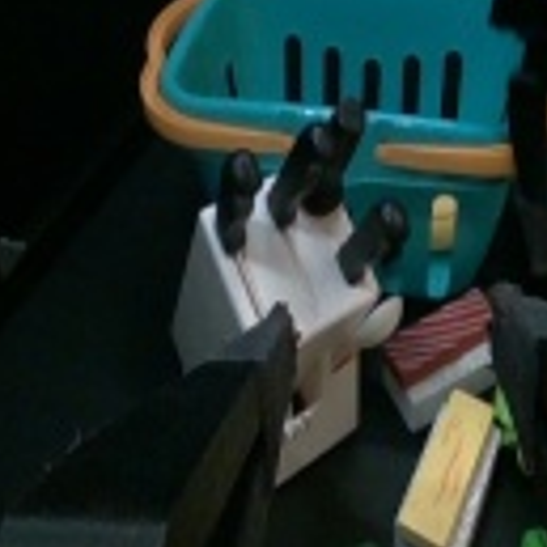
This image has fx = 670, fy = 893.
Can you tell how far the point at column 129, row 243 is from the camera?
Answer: about 53.4 cm
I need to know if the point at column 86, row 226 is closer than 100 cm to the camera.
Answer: yes
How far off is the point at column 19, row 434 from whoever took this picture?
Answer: about 43.4 cm
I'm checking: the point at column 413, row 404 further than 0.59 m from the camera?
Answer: no
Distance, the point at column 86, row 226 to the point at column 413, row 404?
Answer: about 29.0 cm
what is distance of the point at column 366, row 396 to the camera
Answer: about 42.5 cm
